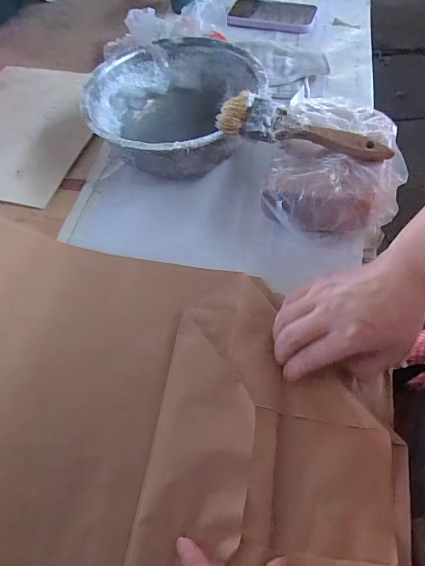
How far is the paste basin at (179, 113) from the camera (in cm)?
48.2
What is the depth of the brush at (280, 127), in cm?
38.1
